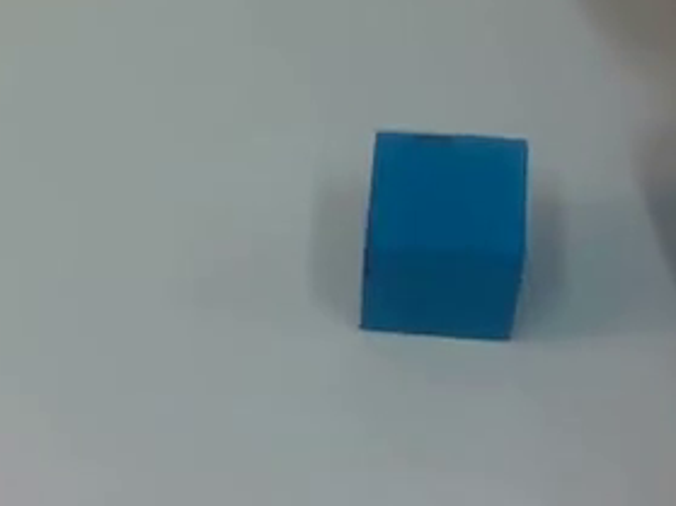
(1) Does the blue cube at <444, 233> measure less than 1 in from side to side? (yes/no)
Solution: no
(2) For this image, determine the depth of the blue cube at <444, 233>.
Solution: 18.0 in
